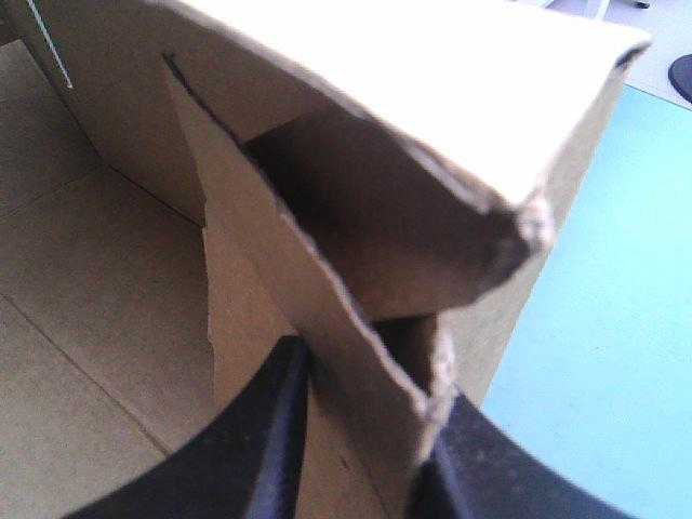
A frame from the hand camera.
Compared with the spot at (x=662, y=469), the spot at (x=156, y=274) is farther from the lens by 2.6 inches.
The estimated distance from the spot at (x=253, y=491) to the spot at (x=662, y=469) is 9.4 inches.
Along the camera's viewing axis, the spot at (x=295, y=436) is 3.8 inches out.
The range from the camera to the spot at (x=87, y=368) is 10.3 inches.
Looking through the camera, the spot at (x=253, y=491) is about 2.5 inches away.
